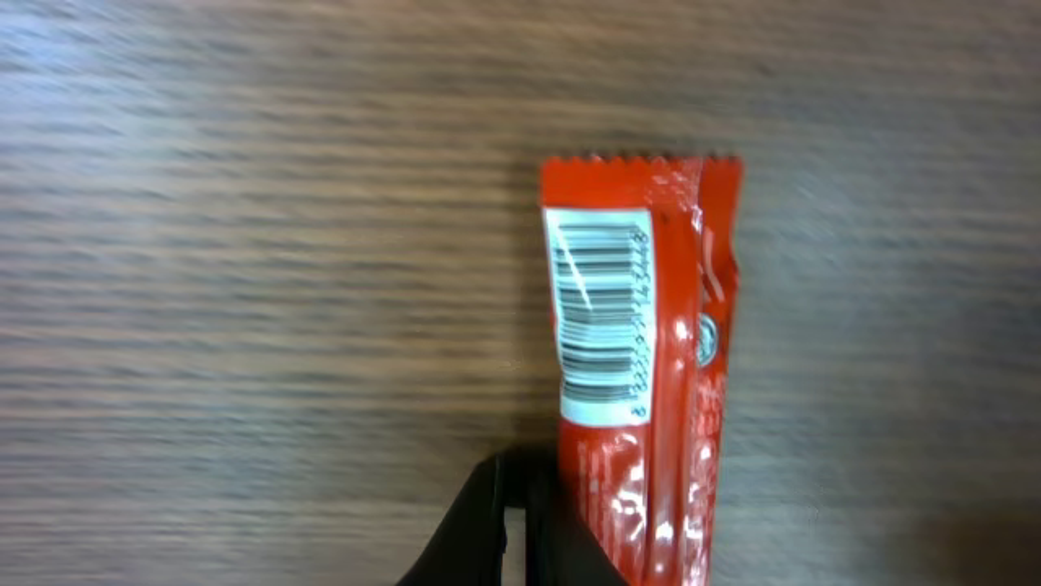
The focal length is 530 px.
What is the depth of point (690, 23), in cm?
7.8
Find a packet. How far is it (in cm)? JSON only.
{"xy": [638, 212], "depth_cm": 7.7}
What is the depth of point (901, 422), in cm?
10.1
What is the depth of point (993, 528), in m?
0.111
